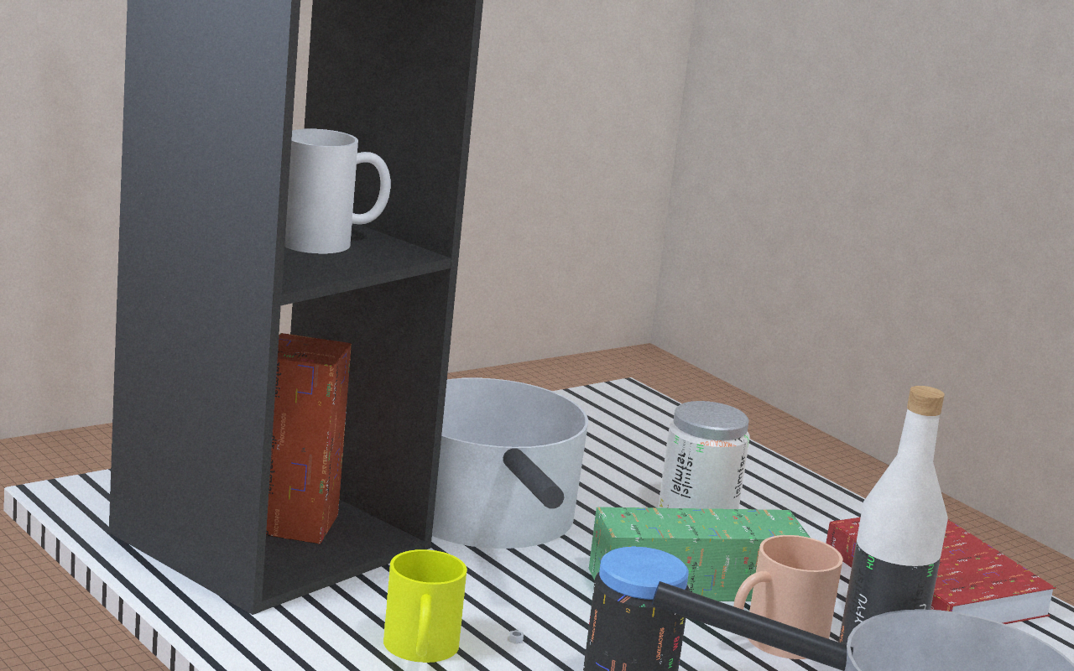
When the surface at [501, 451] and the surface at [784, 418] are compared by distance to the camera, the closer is the surface at [501, 451].
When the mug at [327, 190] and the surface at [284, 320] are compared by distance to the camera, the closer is the mug at [327, 190].
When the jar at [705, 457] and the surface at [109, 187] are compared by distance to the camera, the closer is the jar at [705, 457].
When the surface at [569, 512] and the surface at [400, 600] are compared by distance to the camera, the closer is the surface at [400, 600].
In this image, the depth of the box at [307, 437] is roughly 1.87 m.
